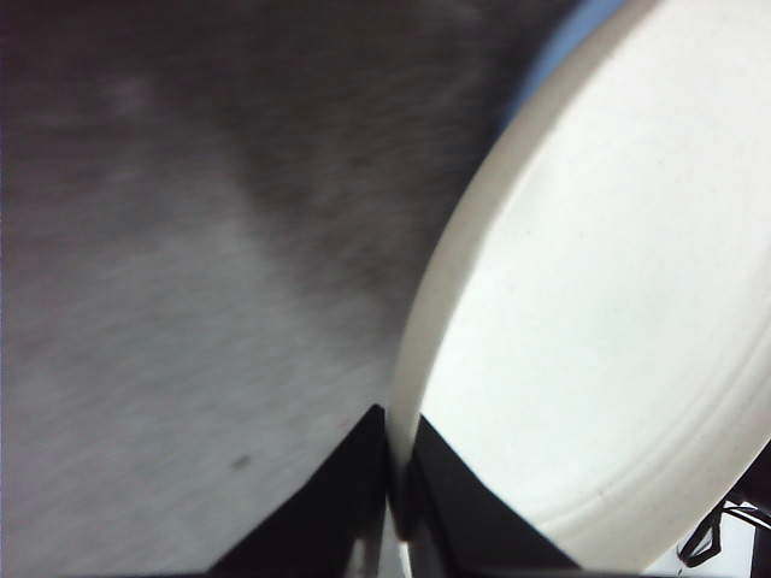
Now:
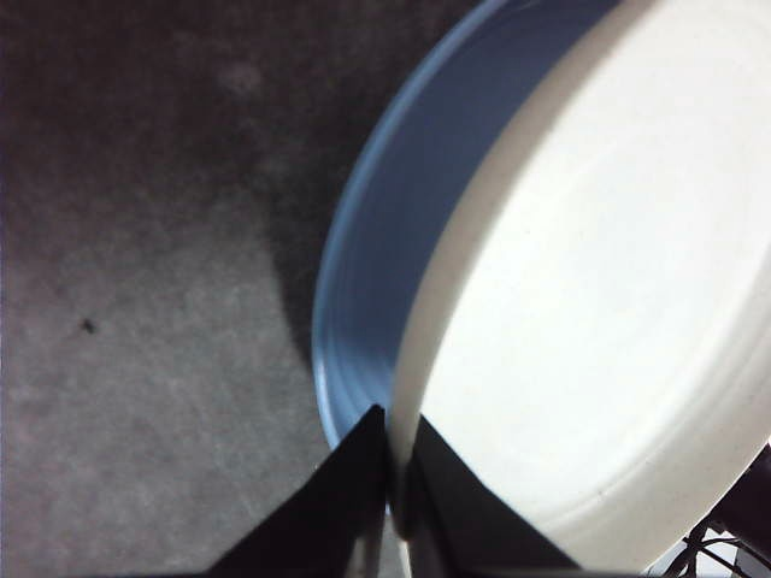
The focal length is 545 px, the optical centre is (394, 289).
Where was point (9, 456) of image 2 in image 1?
[294, 246]
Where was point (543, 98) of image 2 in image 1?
moved
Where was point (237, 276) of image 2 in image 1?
[432, 151]
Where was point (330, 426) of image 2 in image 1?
hidden
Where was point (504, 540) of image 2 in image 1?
on the gripper
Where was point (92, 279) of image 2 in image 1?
[361, 132]
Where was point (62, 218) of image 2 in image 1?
[355, 87]
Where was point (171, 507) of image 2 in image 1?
[368, 322]
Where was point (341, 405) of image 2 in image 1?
hidden
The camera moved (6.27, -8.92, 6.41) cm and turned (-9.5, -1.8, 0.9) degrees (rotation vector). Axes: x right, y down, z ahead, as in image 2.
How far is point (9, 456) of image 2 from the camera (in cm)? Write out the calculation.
Same point in image 1: (294, 246)
Lens distortion: small
Corrected for the turn = (294, 246) rotated by (9.5, 1.8, -0.9) degrees = (308, 155)
Disparity in y = 155 − 456 = -301 px
Pixels from centre = 155 − 289 = -134 px
Depth = (focal length × move down − pixels from centre × move ahead) / disparity = (545 × (-8.92) − (-134) × 6.41) / (-301) = (-4861.4 − (-858.94)) / (-301) = -4002.46 / (-301) = 13.3 cm
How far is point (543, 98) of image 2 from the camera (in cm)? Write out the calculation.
Same point in image 1: it moved, so can't triangulate
Depth ≈ 8.5 cm
